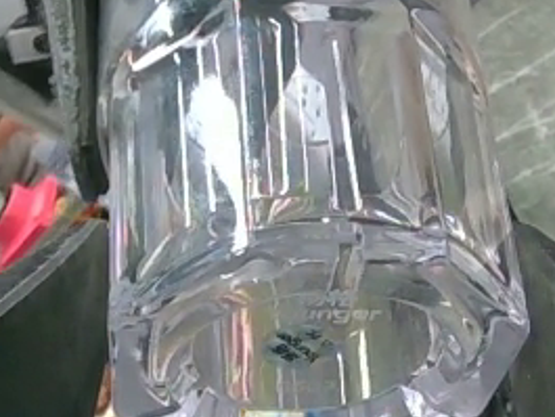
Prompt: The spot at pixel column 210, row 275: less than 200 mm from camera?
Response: yep

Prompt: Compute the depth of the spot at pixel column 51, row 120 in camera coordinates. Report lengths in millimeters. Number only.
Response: 604

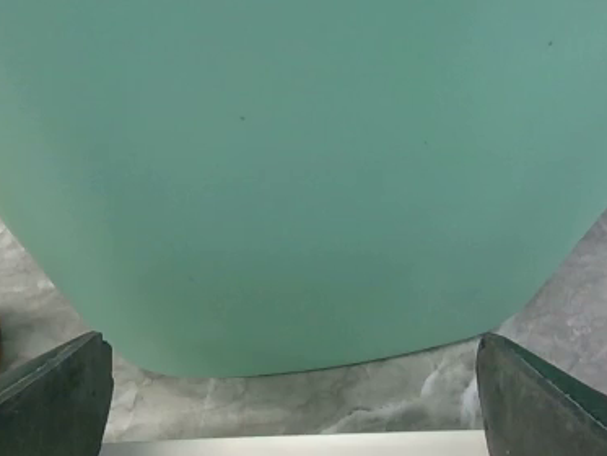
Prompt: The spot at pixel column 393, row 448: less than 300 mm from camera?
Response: yep

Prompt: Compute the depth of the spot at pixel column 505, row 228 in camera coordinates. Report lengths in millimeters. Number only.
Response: 163

